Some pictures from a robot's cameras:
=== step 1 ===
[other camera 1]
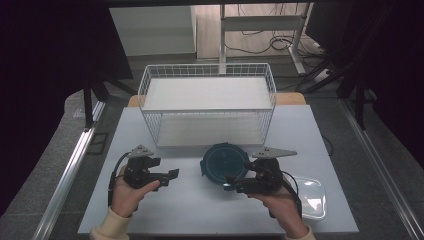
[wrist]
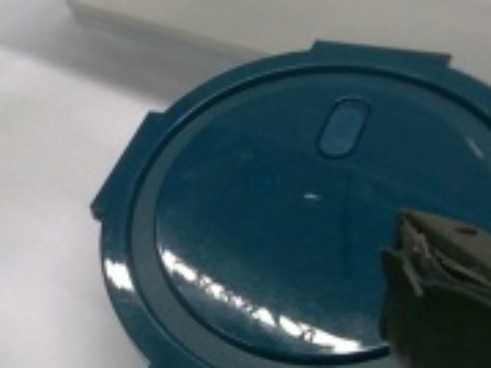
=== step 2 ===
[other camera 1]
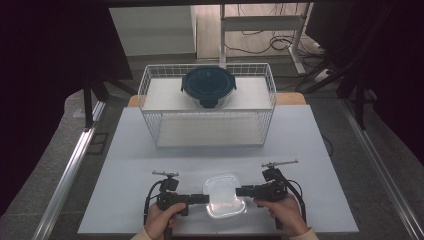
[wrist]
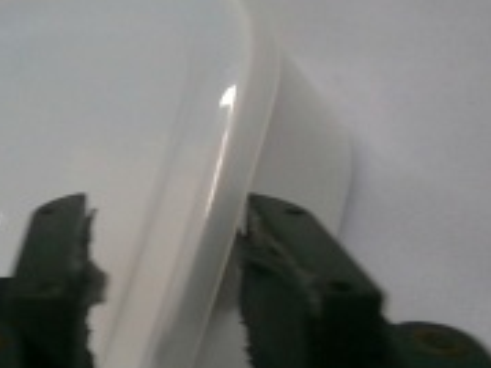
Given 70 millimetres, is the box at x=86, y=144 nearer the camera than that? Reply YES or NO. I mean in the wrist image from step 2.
NO
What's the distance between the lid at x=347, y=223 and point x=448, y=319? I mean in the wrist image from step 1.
about 107 millimetres
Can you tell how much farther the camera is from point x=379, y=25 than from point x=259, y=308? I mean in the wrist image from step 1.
about 144 millimetres
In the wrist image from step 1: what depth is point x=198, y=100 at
about 238 millimetres
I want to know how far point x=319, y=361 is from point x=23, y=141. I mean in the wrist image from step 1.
about 239 millimetres
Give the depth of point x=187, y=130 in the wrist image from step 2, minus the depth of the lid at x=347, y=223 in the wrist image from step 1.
-86 millimetres
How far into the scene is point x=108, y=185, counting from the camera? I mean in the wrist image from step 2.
about 116 millimetres
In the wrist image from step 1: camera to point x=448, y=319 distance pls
about 89 millimetres
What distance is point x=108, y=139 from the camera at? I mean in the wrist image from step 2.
about 120 millimetres
